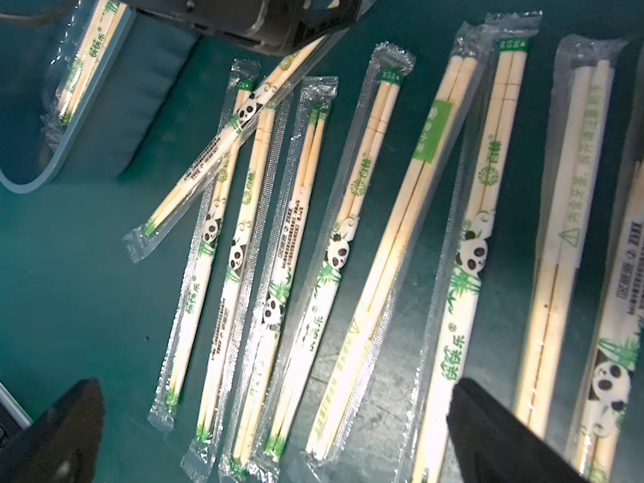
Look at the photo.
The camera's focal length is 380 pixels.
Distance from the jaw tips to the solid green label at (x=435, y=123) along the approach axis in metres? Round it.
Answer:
0.11 meters.
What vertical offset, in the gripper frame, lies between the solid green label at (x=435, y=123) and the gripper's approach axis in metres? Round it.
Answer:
0.04 meters up.
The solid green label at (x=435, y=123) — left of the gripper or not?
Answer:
No.
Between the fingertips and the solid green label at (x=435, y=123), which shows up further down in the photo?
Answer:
The fingertips.
